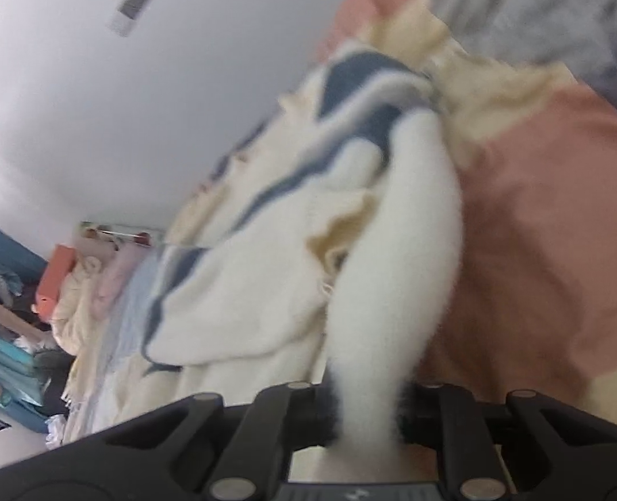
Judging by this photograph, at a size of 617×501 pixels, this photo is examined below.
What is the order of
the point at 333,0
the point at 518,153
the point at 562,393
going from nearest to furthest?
the point at 562,393 → the point at 518,153 → the point at 333,0

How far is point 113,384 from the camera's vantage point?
0.79 m

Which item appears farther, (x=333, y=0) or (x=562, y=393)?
(x=333, y=0)

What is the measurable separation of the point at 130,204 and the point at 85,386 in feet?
4.15

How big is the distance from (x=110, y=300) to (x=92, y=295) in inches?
5.64

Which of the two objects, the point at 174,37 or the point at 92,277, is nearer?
the point at 174,37

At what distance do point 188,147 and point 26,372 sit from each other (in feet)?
4.22

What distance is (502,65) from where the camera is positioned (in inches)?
11.09

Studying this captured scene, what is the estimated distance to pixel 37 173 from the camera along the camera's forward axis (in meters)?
1.87

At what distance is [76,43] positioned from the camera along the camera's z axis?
4.870ft

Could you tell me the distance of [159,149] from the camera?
1.86 metres

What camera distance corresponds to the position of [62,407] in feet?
5.92

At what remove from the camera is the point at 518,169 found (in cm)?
22.5

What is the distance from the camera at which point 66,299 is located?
6.321 feet

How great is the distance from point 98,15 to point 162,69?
15.62 inches

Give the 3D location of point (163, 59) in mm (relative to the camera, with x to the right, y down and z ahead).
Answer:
(-623, -795, 1584)

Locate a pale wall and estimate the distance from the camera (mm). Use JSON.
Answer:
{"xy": [65, 24], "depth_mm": 1418}

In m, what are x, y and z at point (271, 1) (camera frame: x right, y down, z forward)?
(-0.168, -0.968, 1.451)
